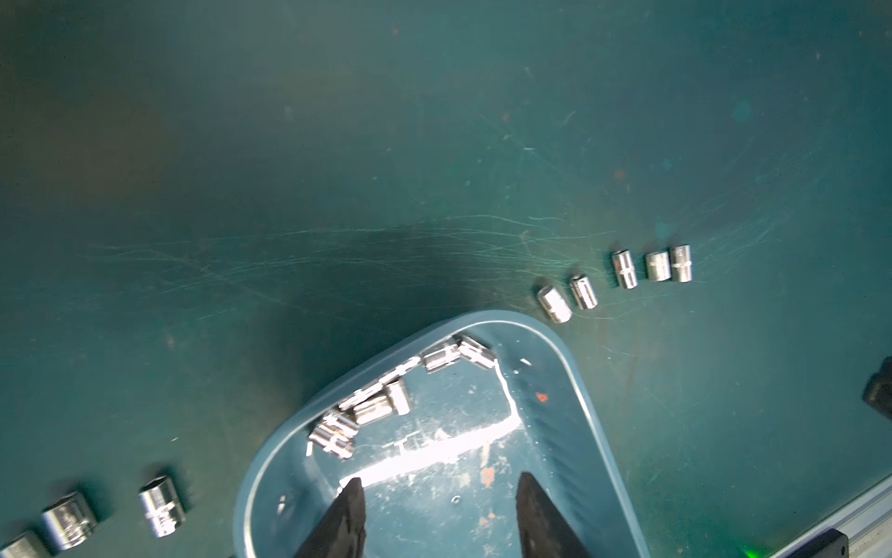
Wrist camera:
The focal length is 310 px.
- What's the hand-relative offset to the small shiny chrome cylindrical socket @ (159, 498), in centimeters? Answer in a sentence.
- Head 14.6 cm to the left, 7.4 cm down and 3.5 cm forward.
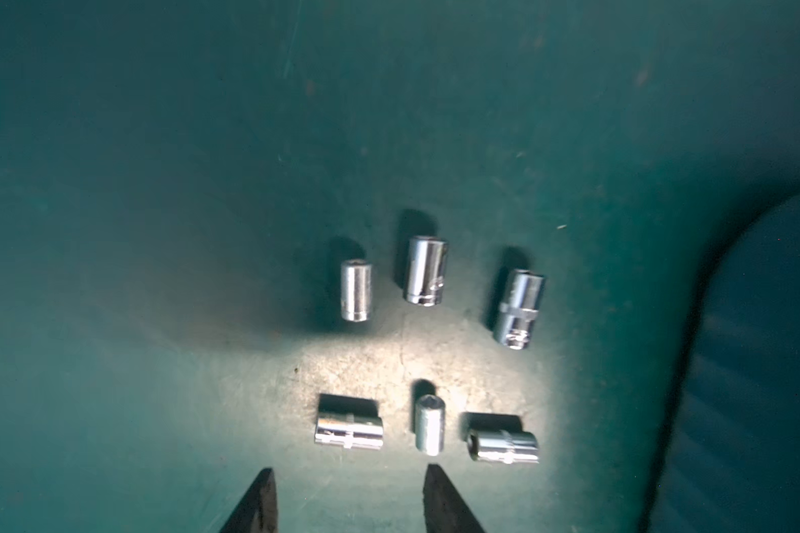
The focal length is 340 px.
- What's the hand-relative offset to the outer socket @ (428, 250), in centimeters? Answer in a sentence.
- Head 2.5 cm to the right, 4.1 cm up and 3.9 cm forward.
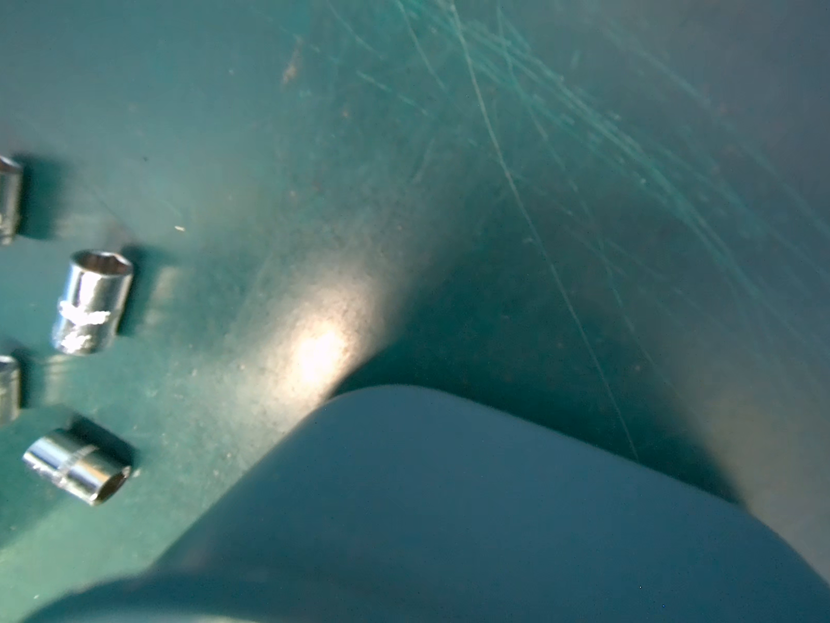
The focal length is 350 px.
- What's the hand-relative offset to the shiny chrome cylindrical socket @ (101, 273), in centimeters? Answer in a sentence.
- Head 8.6 cm to the left, 5.4 cm up and 1.9 cm forward.
